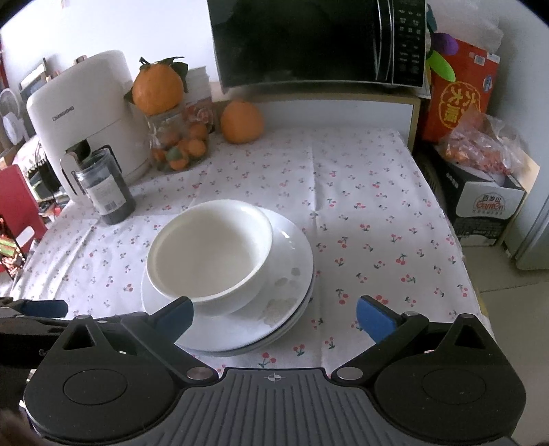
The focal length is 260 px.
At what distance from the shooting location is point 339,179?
0.402 metres

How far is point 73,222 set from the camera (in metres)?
0.414

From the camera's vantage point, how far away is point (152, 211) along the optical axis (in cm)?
39.3

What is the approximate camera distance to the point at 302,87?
0.528 metres

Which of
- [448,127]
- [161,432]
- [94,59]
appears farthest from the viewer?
[448,127]

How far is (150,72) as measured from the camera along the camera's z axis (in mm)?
335

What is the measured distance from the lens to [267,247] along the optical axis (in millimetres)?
199

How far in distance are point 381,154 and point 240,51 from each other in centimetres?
35.4

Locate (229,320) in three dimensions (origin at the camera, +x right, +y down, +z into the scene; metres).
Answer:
(-0.042, 0.074, 0.222)

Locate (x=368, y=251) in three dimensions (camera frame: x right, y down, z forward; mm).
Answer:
(112, 16, 296)

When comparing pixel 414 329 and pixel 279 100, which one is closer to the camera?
pixel 414 329

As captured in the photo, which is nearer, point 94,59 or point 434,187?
point 94,59

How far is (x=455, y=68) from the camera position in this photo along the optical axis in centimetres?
45.2

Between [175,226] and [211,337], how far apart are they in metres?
0.113

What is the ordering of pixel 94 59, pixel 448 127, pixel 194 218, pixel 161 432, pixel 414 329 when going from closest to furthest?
pixel 161 432
pixel 414 329
pixel 194 218
pixel 94 59
pixel 448 127

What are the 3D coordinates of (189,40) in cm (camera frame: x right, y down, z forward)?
(-22.8, -52.0, 50.0)

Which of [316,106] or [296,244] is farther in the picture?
[316,106]

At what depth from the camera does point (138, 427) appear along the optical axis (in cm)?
3.3

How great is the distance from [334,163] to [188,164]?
27.7 cm

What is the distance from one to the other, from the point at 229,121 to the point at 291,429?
1.754 feet

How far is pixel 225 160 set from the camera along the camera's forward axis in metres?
0.477

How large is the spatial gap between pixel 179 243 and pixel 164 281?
0.050 m

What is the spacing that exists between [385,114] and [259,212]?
484mm
